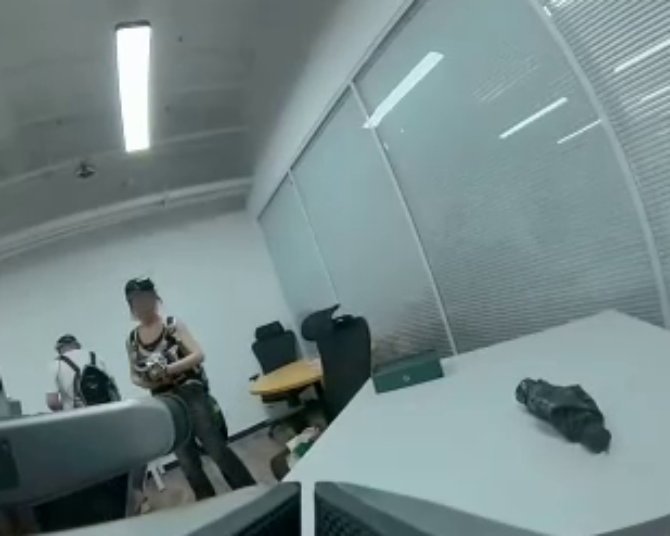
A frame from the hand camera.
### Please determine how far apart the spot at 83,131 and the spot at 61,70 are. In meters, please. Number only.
0.74

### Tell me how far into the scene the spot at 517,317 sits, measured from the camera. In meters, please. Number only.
1.41

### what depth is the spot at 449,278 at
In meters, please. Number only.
1.70

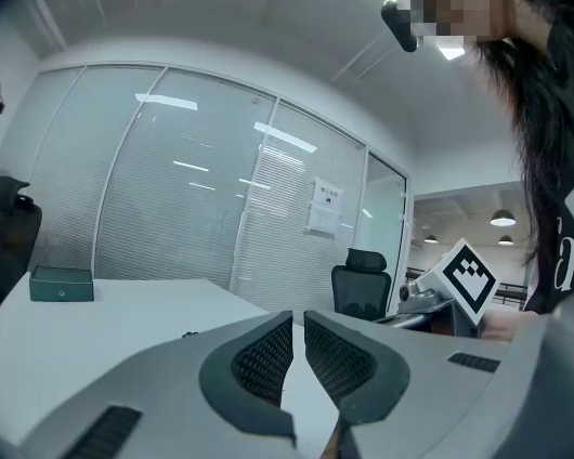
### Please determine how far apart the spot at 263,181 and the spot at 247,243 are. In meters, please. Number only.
0.48

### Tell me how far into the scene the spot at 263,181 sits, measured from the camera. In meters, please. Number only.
1.23

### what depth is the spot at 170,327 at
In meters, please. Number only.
0.42

